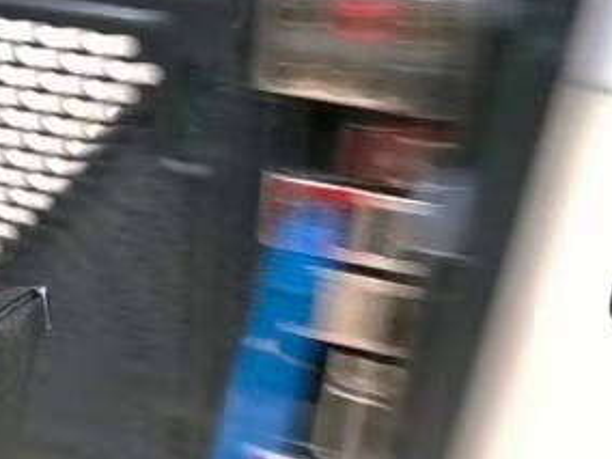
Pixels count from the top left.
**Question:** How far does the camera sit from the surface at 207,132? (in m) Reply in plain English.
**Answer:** Estimated at 0.18 meters.

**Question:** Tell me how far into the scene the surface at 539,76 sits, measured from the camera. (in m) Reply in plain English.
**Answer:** 0.17 meters or so.

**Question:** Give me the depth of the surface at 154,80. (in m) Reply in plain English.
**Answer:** Maybe 0.17 meters.

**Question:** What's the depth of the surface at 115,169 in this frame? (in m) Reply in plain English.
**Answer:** The camera is 0.19 meters from the surface at 115,169.

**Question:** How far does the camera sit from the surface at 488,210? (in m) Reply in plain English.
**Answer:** I'd estimate 0.18 meters.

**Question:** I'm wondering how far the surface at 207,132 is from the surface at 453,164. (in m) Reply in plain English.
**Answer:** Just about 0.05 meters.

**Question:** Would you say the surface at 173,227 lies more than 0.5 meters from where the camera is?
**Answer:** no

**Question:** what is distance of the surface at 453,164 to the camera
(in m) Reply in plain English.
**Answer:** 0.18 meters, roughly.

